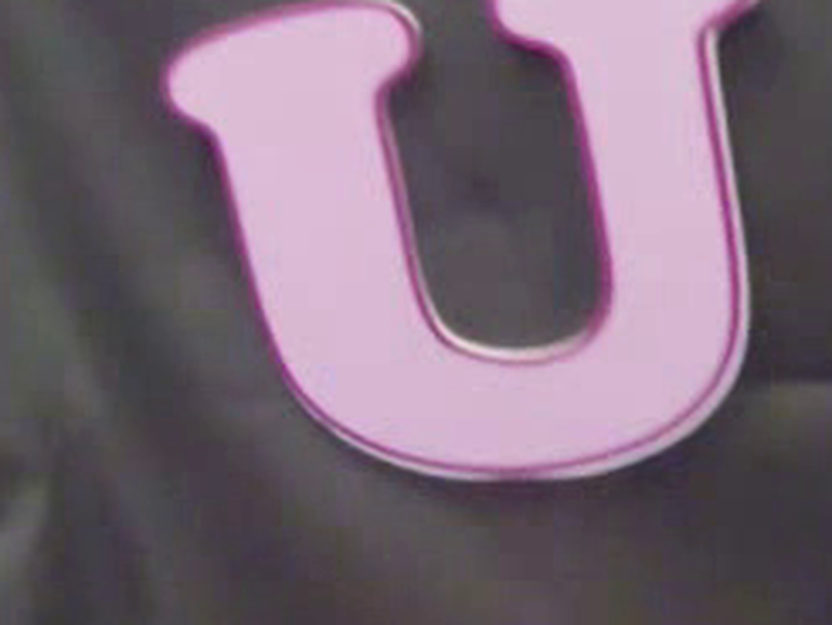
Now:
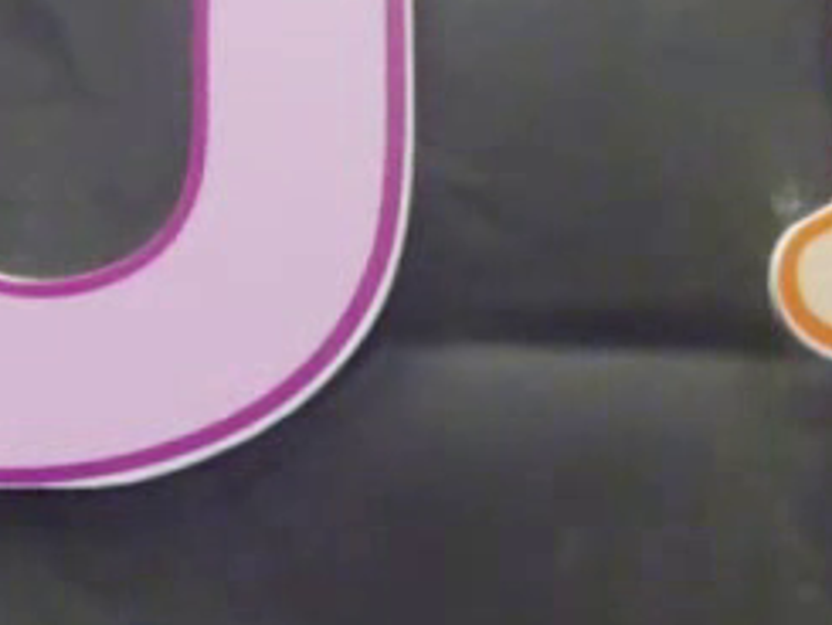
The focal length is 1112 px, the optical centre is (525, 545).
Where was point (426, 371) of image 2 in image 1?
[765, 399]
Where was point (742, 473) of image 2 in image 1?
out of view
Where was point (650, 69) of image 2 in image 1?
out of view
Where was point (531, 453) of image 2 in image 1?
out of view
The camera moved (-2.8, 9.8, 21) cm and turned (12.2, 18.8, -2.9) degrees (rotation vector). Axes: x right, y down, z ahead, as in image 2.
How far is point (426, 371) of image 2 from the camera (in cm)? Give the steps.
Same point in image 1: (765, 399)
Lens distortion: too large to triangulate
Estimated depth ≈ 32.5 cm
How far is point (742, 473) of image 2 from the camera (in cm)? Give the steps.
Same point in image 1: out of view, so can't triangulate
Estimated depth ≈ 33.5 cm
